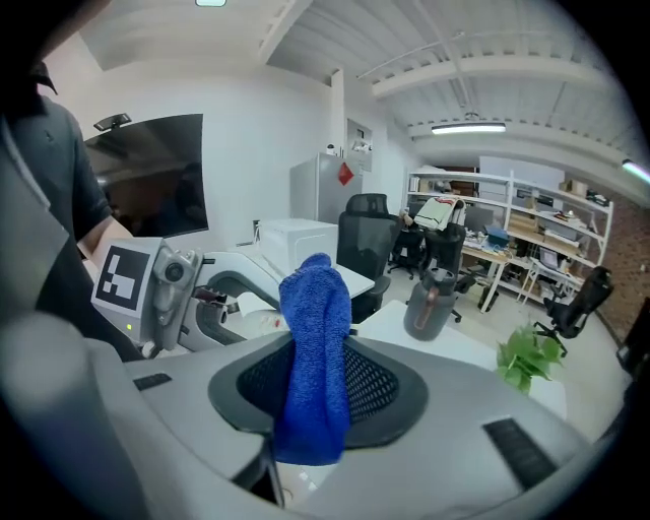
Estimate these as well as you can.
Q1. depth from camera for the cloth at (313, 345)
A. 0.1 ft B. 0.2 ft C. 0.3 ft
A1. C.

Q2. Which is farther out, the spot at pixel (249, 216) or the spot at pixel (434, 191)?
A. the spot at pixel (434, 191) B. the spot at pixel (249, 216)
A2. A.

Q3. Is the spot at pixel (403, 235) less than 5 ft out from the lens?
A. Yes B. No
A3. B.

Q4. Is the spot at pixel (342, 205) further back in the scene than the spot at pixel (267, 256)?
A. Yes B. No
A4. A.

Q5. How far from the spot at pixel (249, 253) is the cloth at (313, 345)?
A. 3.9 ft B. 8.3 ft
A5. A.

